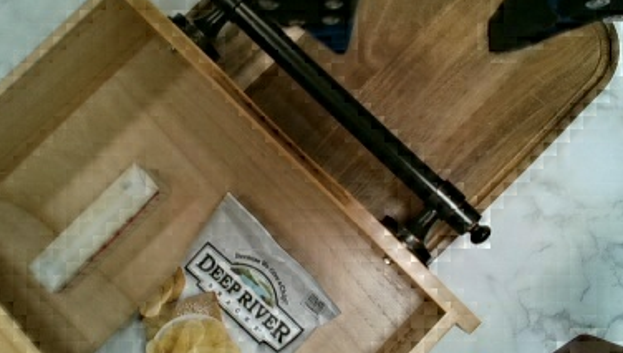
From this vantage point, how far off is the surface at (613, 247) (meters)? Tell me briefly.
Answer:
The depth is 0.431 m.
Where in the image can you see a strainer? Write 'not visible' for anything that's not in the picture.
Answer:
not visible
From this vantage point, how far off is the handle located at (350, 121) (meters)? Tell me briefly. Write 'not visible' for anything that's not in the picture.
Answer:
0.382 m or so.
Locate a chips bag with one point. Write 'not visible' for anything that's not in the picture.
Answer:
(242, 307)
